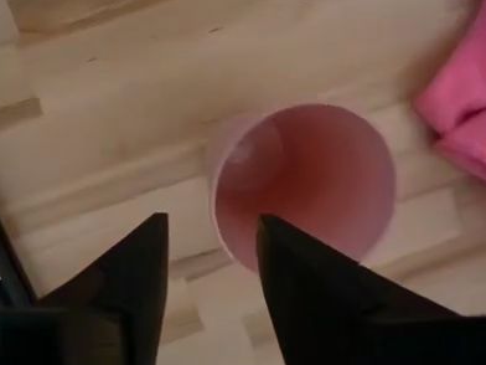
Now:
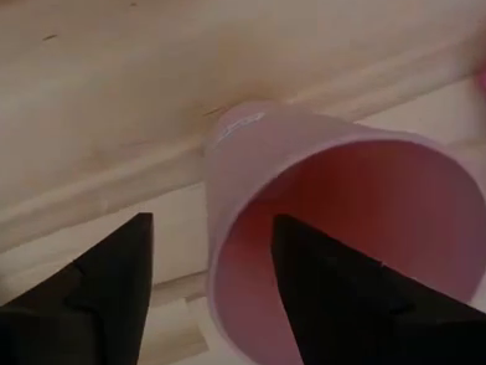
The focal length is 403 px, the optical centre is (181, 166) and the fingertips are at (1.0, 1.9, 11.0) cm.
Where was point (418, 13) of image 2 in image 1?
[361, 53]
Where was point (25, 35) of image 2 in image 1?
[76, 56]
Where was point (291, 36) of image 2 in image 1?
[270, 66]
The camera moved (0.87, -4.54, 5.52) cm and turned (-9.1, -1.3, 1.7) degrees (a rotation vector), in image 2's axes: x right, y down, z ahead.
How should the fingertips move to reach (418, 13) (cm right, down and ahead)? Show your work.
In image 1: (361, 53)
Lens distortion: small
With the camera's turn undone = (361, 53) rotated by (9.1, 1.3, -1.7) degrees = (379, -28)
Shift in y = -28 − 13 = -41 px
Pixels from centre = -28 − 166 = -194 px
Depth = (focal length × move down − pixels from centre × move ahead) / shift = (403 × (-4.54) − (-194) × 5.52) / (-41) = (-1829.62 − (-1070.88)) / (-41) = -758.74 / (-41) = 18.5 cm
Right of the camera ≈ 11.0 cm
Down from the camera ≈ -7.2 cm
Offset = (right, down, depth) − fingertips = (11.0, -7.2, 18.5) − (1.0, 1.9, 11.0) = (10.0, -9.1, 7.5) cm
Would the fingertips close on that exact spot? no
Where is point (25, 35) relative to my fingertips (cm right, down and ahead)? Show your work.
In image 1: (76, 56)
Lens distortion: small
With the camera's turn undone = (76, 56) rotated by (9.1, 1.3, -1.7) degrees = (76, -12)
Shift in x = 76 − 25 = 51 px
Pixels from centre = 76 − 181 = -105 px
Depth = (focal length × move right − pixels from centre × move ahead) / shift = (403 × 0.87 − (-105) × 5.52) / 51 = (350.61 − (-579.6)) / 51 = 930.21 / 51 = 18.2 cm
Right of the camera = (x − centre x) × depth / focal length = (25 − 181) × 18.2 / 403 = -7.0 cm
Down from the camera = (y − centre y) × depth / focal length = (35 − 166) × 18.2 / 403 = -5.9 cm
Offset = (right, down, depth) − fingertips = (-7.0, -5.9, 18.2) − (1.0, 1.9, 11.0) = (-8.0, -7.8, 7.2) cm
Would the fingertips close on that exact spot? no
